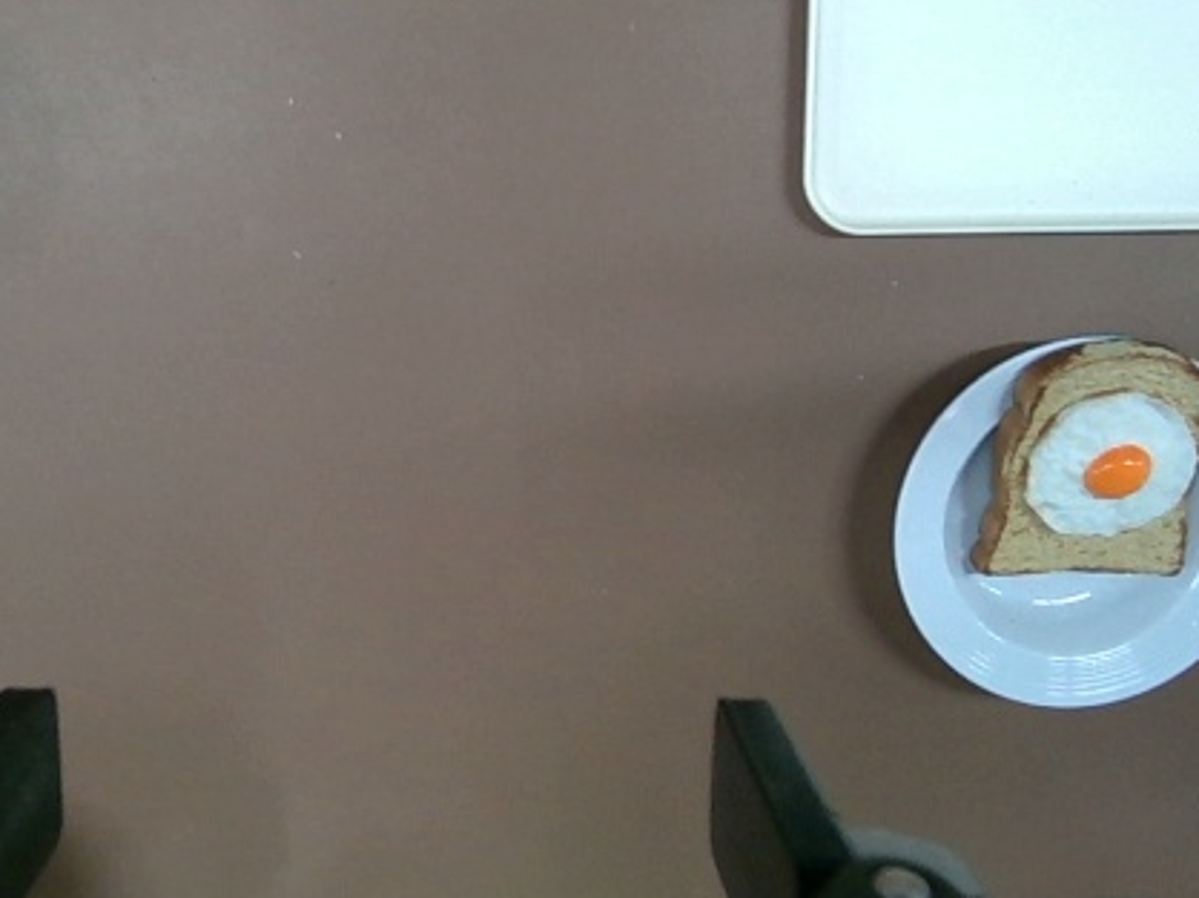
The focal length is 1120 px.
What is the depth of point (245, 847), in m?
0.687
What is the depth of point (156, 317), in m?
0.637
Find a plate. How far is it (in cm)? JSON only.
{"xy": [1065, 641], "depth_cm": 65.2}
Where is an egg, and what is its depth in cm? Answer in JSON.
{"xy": [1117, 457], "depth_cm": 60.5}
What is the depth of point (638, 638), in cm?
67.1
